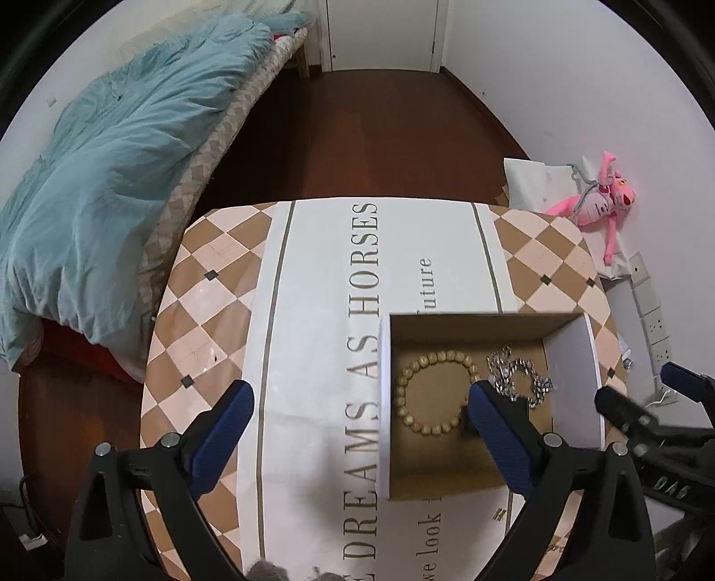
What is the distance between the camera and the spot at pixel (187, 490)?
Around 46 mm
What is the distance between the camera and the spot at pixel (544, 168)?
Around 694 mm
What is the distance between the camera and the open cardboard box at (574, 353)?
Around 186 mm
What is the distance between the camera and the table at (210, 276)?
Around 278 mm
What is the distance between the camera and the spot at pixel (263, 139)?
Around 1131 mm
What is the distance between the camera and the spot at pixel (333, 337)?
Around 248 mm
